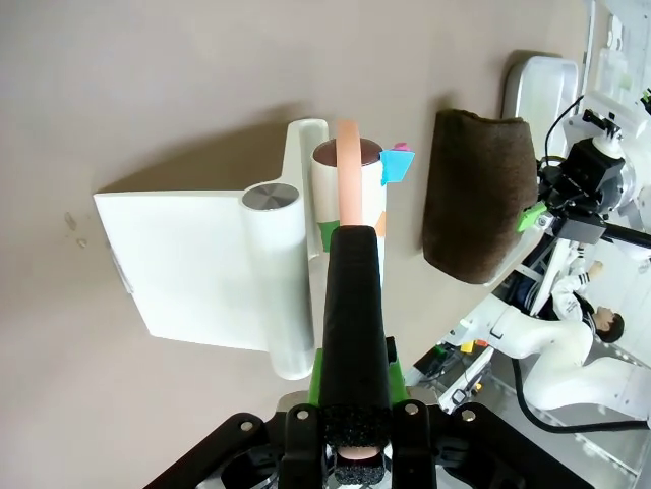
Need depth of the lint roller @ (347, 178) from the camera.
Around 17.3 cm.

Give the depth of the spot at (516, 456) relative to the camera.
Around 8.1 cm.

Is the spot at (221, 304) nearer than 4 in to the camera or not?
No.

